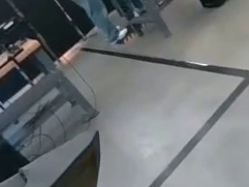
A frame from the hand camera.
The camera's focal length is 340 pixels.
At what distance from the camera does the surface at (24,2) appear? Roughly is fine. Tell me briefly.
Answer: Its depth is about 4.3 metres.
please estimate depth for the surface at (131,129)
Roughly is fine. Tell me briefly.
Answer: Around 2.6 metres.
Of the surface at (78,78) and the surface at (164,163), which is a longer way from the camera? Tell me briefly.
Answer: The surface at (78,78) is farther.
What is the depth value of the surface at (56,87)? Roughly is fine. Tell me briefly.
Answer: Roughly 3.1 metres from the viewpoint.
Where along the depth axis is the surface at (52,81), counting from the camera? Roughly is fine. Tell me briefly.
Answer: About 3.1 metres.
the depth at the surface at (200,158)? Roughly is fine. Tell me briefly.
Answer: 1.9 metres from the camera.
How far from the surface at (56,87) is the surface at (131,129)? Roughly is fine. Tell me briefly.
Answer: Somewhere around 0.9 metres.
